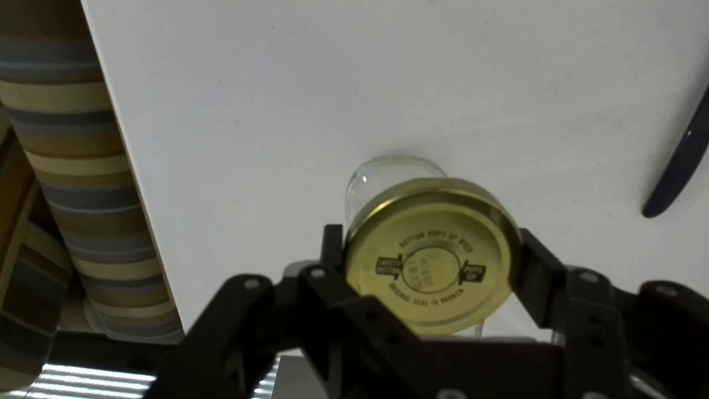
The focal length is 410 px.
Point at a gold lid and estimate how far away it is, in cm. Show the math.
Pixel: (434, 241)
Edge pixels: (368, 203), (504, 300)
Size in pixels = √((504 - 368)² + (300 - 203)²) = 167 px
True size ≈ 6.5 cm
Distance from the camera = focal length · true size / size in pixels = 410 · 6.5 / 167 = 16.0 cm
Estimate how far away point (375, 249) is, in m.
0.149
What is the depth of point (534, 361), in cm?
9.0
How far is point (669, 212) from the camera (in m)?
0.326
